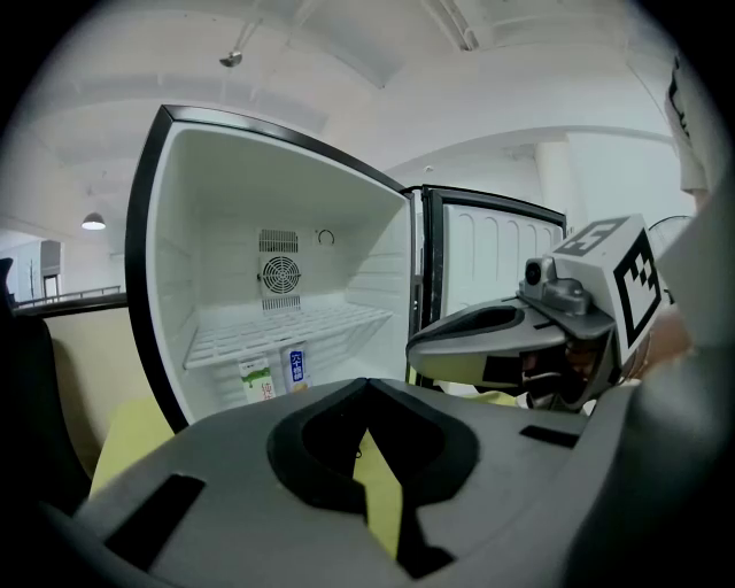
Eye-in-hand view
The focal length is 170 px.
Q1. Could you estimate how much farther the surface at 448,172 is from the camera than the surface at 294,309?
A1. 100.2 cm

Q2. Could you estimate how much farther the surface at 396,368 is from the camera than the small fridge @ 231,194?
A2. 17.0 cm

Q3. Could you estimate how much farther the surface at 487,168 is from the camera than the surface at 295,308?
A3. 85.3 cm

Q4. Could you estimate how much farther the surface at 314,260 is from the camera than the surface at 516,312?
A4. 29.8 cm

